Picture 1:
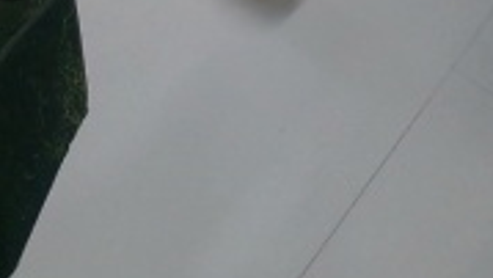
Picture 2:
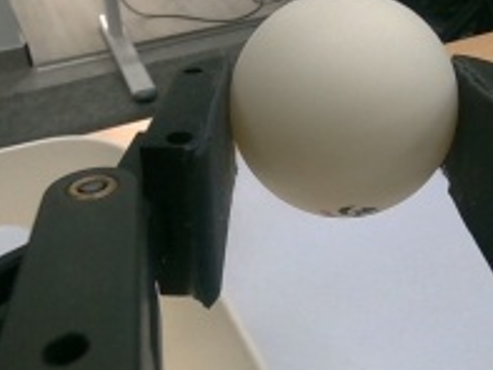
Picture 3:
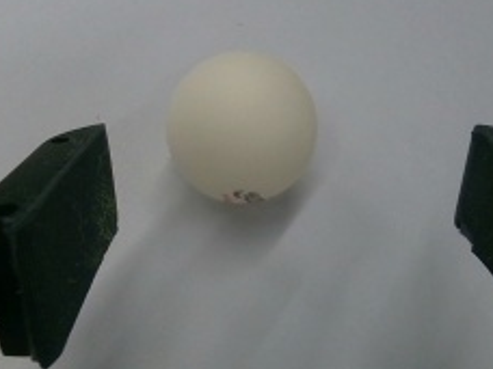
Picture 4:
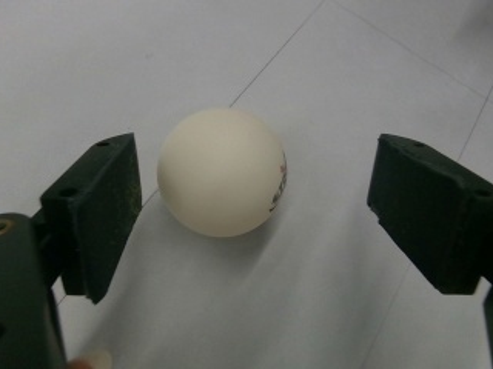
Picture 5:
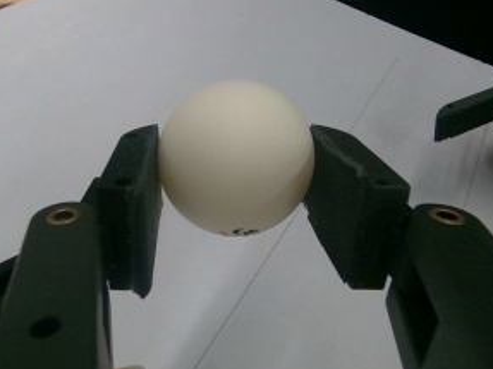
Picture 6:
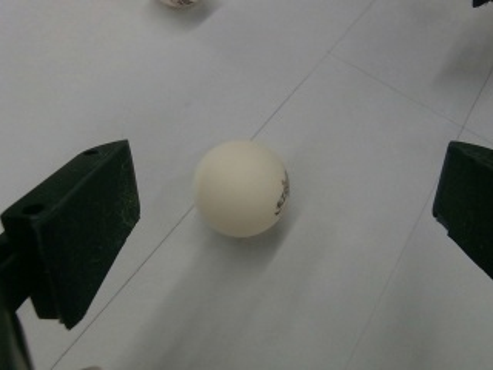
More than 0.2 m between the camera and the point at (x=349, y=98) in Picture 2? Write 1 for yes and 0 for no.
0
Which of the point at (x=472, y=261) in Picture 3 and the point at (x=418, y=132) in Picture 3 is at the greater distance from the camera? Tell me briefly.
The point at (x=418, y=132) in Picture 3 is farther.
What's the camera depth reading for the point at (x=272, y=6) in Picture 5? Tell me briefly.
Its depth is about 0.398 m.
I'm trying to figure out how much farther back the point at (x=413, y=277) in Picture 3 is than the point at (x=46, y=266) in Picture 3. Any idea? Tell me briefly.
The point at (x=413, y=277) in Picture 3 sits 0.058 m further back.
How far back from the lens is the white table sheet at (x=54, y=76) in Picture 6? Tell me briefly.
Around 0.188 m.
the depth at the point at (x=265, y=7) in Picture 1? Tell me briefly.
That's 0.289 m.
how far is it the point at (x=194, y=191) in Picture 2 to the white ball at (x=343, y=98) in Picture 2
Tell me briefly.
Looks like 0.032 m.
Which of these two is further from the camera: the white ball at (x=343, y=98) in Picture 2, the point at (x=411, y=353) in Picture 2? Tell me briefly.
I'd go with the point at (x=411, y=353) in Picture 2.
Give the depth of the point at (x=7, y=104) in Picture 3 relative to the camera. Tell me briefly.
Around 0.142 m.
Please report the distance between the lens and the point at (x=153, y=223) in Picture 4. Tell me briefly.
It's about 0.114 m away.
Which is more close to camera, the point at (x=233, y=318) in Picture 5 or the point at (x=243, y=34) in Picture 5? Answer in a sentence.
The point at (x=233, y=318) in Picture 5 is closer to the camera.
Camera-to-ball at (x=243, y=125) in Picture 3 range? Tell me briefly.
The ball at (x=243, y=125) in Picture 3 sits about 0.108 m away.
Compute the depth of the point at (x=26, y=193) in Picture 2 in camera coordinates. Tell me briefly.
Somewhere near 0.231 m.
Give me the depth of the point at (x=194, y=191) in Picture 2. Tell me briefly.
Maybe 0.081 m.
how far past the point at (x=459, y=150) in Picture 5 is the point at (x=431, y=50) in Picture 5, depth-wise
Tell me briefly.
by 0.094 m
